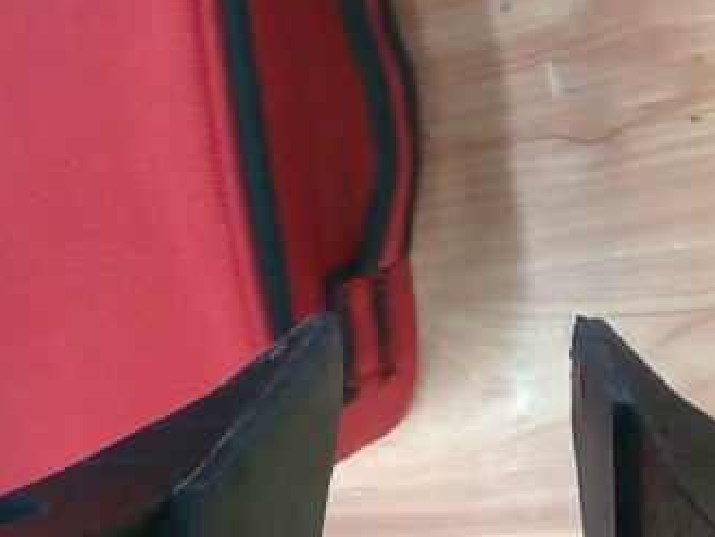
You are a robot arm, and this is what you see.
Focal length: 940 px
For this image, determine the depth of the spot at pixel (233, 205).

Around 23.7 centimetres.

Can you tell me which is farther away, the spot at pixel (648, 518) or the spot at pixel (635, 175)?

Looks like the spot at pixel (635, 175).

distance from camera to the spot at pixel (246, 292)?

Close to 23.8 centimetres.

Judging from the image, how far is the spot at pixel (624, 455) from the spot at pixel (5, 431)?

Looks like 22.6 centimetres.

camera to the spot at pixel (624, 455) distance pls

It's 9.1 centimetres away.

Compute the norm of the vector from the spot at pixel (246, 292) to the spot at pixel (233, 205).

It's about 2.2 centimetres.

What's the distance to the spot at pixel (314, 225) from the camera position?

25.4 centimetres.

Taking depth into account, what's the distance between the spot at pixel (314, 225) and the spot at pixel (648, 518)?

18.2 centimetres

